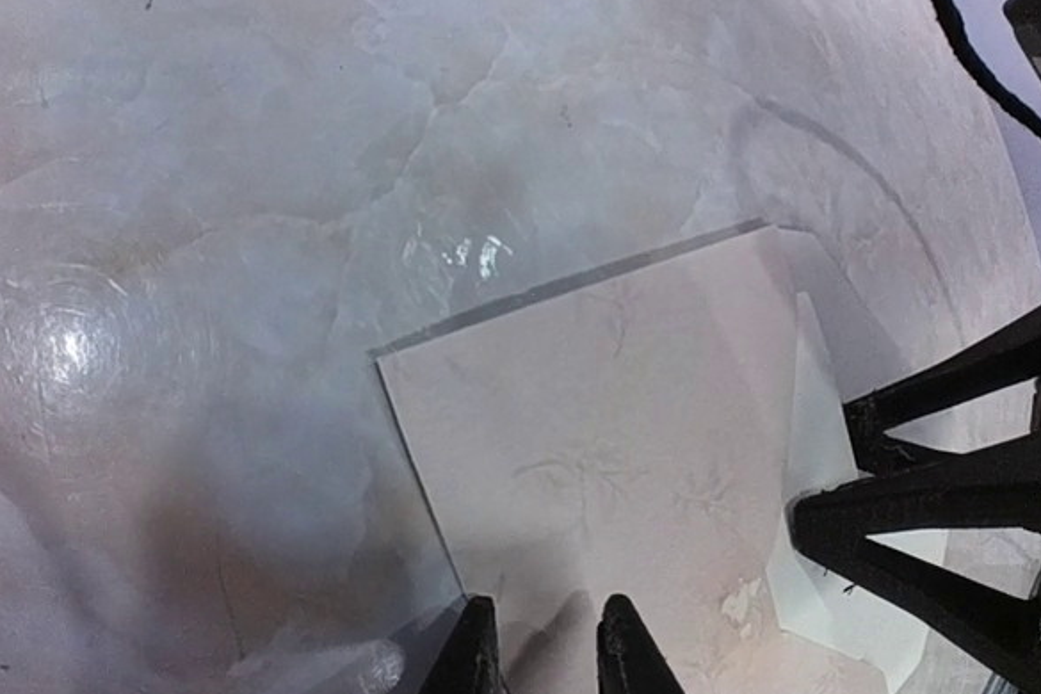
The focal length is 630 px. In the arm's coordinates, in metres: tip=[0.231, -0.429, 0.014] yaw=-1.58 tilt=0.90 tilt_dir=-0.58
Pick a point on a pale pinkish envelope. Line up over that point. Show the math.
Pale pinkish envelope: at (597, 431)
Spot straight below the gripper: (523, 612)
Error right in the picture ≈ 0.017 m
Error up in the picture ≈ 0.032 m
Picture right, in the arm's axes = (cos(yaw), sin(yaw)) = (cos(-1.58), sin(-1.58)) = (-0.009, -1.000)
Picture up, in the arm's axes = (-sin(yaw), cos(yaw)) = (1.000, -0.009)
Move = error right * picture right + error up * picture up = 0.017 * (-0.009, -1.000) + 0.032 * (1.000, -0.009) = (0.032, -0.017) m
Goal = tip + move = (0.231, -0.429) + (0.032, -0.017) = (0.263, -0.446) m
Distance to move = sqrt(0.032^2 + (-0.017)^2) = 0.036 m
Lined up to begin with (within 0.02 m)? 0.036 >= 0.02, so no
